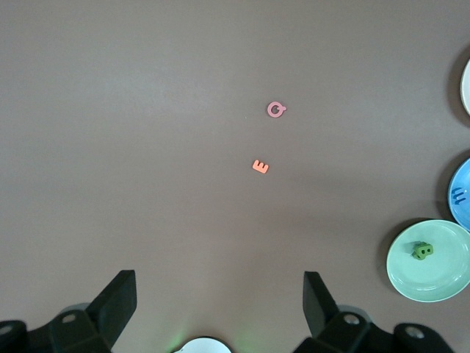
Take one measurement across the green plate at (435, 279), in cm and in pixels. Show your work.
Actual size ~ 19.2 cm
Edge pixels: (428, 220), (428, 301)
Size in the image = 301 - 220 = 81 px
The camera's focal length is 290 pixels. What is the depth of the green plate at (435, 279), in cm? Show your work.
Distance from the camera = focal length * actual size / size in the image = 290 * 19.2 / 81 = 68.7 cm
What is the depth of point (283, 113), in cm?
61.5
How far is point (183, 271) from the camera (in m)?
0.690
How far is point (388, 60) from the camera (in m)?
0.588
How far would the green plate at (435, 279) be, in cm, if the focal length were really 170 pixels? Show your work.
Distance from the camera = focal length * actual size / size in the image = 170 * 19.2 / 81 = 40.3 cm
